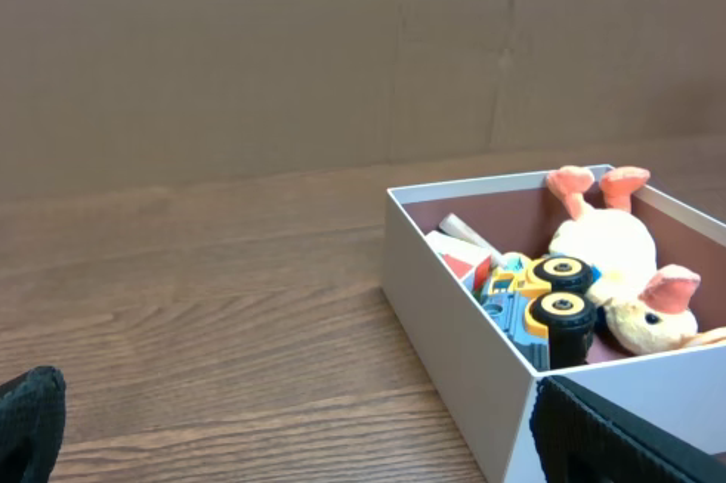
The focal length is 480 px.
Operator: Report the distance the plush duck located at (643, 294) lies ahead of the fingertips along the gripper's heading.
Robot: Roughly 18.6 cm.
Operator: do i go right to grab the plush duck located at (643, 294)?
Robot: Yes.
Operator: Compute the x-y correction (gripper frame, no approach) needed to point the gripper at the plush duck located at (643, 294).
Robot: 22.3 cm to the right, 10.6 cm down.
